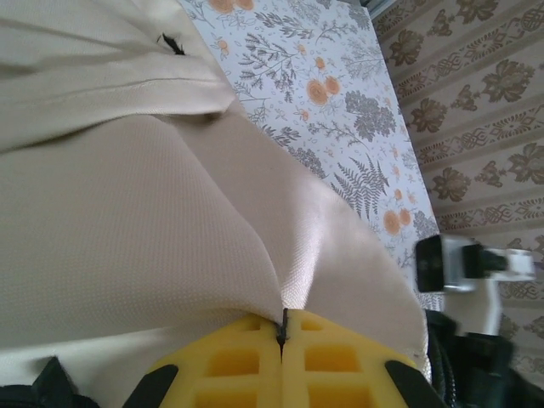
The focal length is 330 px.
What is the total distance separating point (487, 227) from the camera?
0.599 metres

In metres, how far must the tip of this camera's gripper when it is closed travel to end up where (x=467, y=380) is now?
0.155

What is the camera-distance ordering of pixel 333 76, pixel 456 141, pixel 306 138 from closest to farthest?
pixel 306 138 < pixel 333 76 < pixel 456 141

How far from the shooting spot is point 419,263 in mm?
258

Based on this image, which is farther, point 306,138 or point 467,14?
point 467,14

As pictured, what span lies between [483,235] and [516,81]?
267mm

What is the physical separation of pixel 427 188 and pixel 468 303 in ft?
1.617

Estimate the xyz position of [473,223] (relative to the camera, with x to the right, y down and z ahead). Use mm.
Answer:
(372, 36, 617)

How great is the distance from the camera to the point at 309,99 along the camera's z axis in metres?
0.484

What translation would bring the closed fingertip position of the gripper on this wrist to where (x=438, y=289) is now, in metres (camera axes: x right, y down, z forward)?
(0.113, 0.025, 0.138)

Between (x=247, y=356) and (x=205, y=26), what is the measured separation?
1.392 feet

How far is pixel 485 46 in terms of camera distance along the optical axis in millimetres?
540

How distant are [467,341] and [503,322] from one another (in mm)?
534

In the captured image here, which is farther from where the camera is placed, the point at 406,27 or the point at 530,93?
the point at 406,27

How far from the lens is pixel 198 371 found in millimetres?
62

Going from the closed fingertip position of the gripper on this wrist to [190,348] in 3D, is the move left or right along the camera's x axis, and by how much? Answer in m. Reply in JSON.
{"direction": "left", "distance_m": 0.020}

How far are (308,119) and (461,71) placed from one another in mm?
318

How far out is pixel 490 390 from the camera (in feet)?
0.577

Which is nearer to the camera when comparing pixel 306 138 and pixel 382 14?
pixel 306 138

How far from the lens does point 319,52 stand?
51.9cm

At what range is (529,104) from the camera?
51.2 centimetres

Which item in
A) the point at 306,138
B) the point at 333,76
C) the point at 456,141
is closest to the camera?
the point at 306,138

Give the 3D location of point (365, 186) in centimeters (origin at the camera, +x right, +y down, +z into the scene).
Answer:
(14.2, -2.8, 51.8)

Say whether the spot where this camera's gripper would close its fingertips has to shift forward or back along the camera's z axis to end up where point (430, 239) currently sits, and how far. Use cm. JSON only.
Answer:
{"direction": "forward", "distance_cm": 15.4}

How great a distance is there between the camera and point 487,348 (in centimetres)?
18.5

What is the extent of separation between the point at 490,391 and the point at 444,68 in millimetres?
580

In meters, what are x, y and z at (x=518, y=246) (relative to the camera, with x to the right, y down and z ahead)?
(0.421, 0.072, 0.567)
